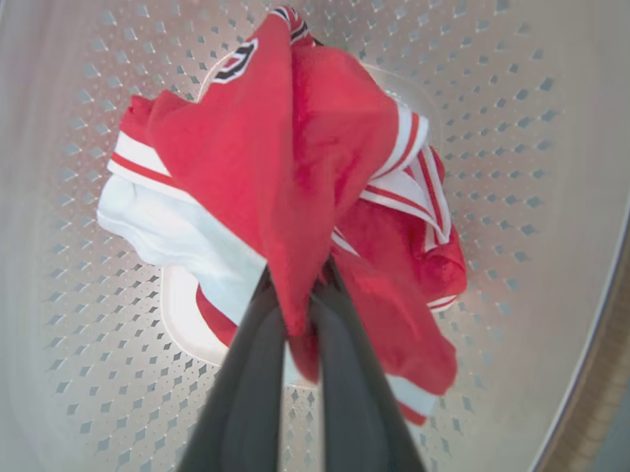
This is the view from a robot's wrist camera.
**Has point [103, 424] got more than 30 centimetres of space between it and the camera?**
no

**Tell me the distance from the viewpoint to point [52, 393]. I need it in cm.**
14.7 centimetres

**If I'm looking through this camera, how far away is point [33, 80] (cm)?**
11.0 centimetres

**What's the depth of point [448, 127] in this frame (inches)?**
8.7 inches

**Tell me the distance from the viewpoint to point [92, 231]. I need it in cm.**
16.3 centimetres

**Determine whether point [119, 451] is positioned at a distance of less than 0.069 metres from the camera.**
no

